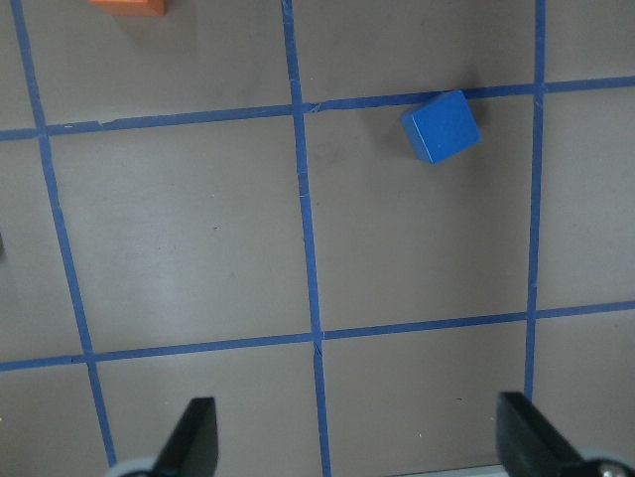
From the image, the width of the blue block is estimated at six centimetres.
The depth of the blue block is forty centimetres.
